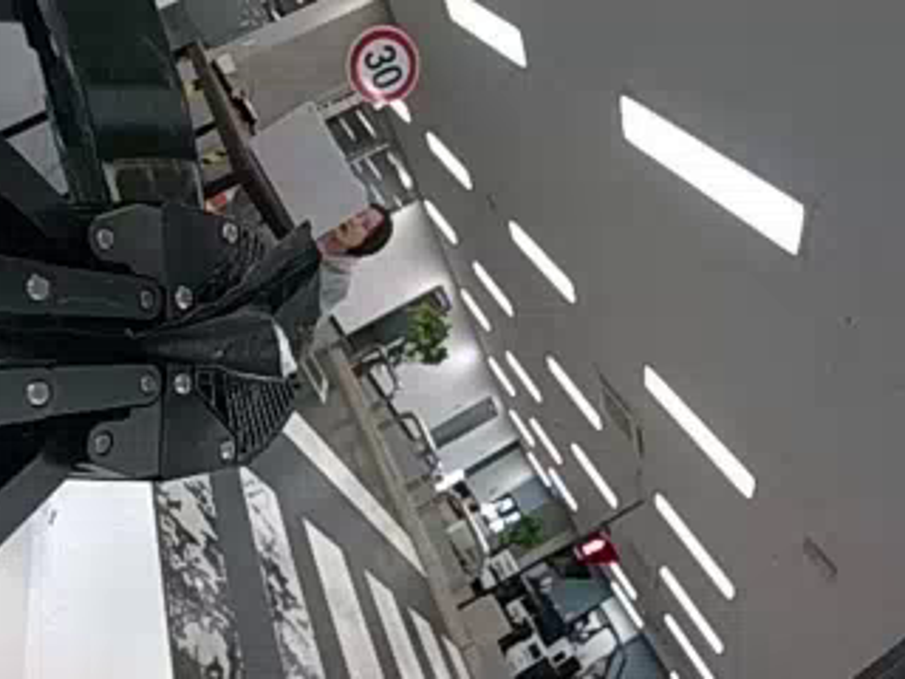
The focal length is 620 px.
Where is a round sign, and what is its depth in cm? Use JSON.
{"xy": [383, 57], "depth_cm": 374.9}
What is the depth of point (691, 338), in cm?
395.5
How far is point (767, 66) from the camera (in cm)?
231.7
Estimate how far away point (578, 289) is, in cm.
533.4
